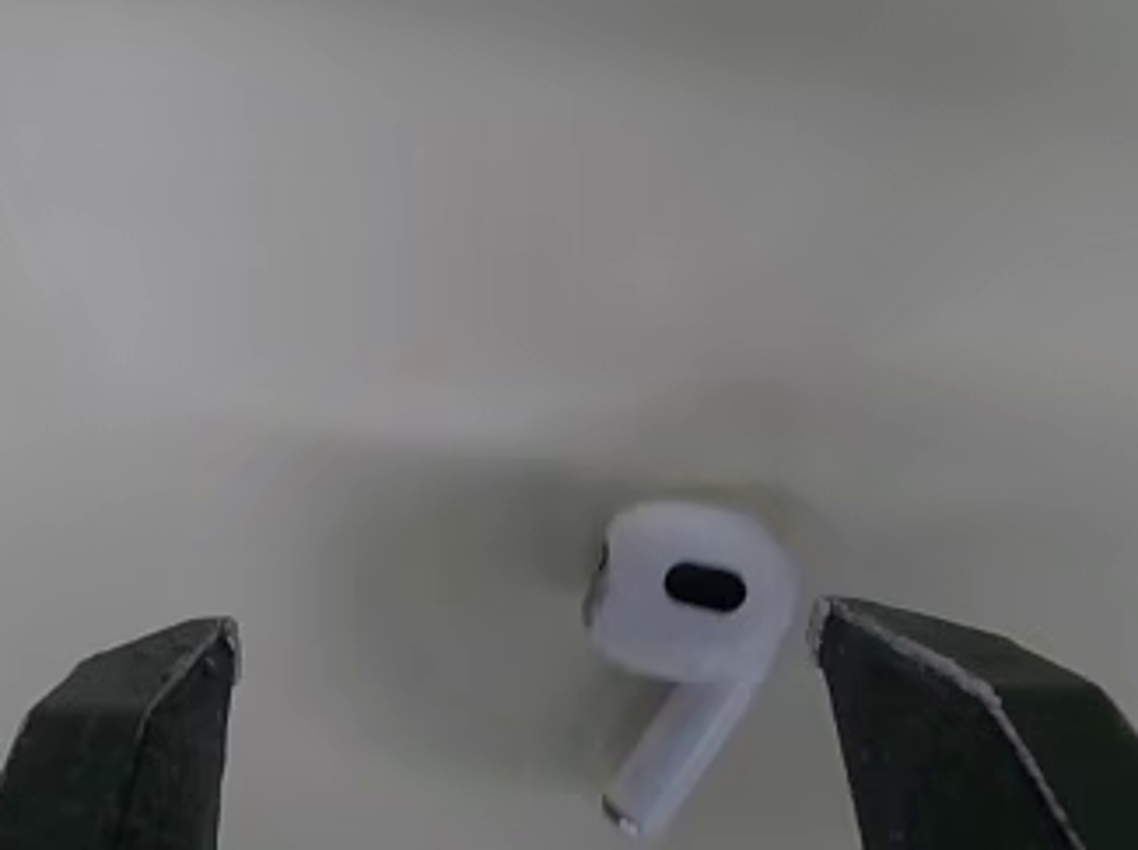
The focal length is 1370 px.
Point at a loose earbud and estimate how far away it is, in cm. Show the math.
Location: (691, 617)
Edges: (627, 829), (719, 509)
Size in pixels = √((719 − 627)² + (829 − 509)²) = 333 px
Real size ≈ 2.8 cm
Depth = focal length × real size / size in pixels = 1370 × 2.8 / 333 = 11.5 cm
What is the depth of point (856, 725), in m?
0.101
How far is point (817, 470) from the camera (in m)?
0.112
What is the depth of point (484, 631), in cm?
12.0
